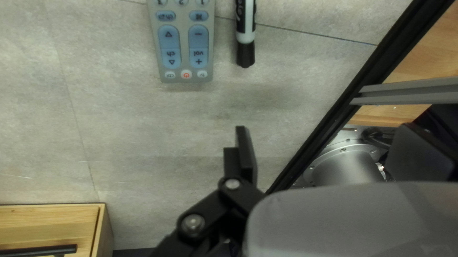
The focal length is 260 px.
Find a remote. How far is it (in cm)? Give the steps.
Pixel: (183, 48)
Edge pixels: (154, 41), (213, 41)
Span in pixels = 213 − 154 = 59 px
Actual span ≈ 4.6 cm
Distance from the camera = focal length × actual span ÷ span in pixels = 260 × 4.6 ÷ 59 = 20.3 cm
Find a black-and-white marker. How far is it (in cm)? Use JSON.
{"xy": [245, 38], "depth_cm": 21.2}
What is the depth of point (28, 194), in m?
0.39
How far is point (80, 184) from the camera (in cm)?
38.4
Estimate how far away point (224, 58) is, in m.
0.24
